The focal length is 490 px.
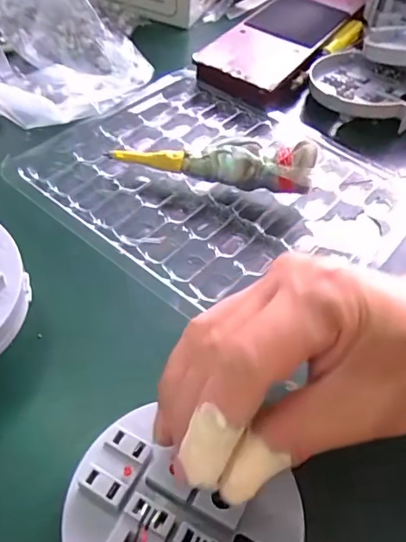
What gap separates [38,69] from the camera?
430 mm

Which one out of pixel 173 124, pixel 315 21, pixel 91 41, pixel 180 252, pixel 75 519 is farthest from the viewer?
pixel 315 21

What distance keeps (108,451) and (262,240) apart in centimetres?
17.2

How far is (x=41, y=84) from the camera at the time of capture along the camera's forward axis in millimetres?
421

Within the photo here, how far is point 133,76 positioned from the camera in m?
0.439

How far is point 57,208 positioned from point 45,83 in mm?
152

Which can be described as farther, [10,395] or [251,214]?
[251,214]

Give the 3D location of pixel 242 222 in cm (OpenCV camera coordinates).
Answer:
(2.8, -3.4, 34.3)

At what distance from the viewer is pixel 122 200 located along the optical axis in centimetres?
35.1

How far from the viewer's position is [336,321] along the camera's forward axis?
180mm

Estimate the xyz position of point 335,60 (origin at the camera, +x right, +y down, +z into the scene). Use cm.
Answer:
(13.0, -20.5, 47.2)

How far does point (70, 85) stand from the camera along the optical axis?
16.26 inches

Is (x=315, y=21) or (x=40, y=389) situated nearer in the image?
(x=40, y=389)

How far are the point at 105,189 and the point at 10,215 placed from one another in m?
0.069

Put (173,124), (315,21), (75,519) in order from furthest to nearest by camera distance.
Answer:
(315,21) > (173,124) > (75,519)

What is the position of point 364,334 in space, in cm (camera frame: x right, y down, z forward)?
(6.1, 2.4, 18.4)

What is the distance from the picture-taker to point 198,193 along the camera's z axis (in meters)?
0.359

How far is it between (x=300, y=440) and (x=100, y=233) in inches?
7.59

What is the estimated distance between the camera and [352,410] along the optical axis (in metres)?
0.190

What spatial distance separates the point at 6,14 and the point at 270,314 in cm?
45.1

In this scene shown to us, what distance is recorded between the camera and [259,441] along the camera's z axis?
0.184m

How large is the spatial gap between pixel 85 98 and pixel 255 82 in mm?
147

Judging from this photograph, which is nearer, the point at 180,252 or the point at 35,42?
the point at 180,252
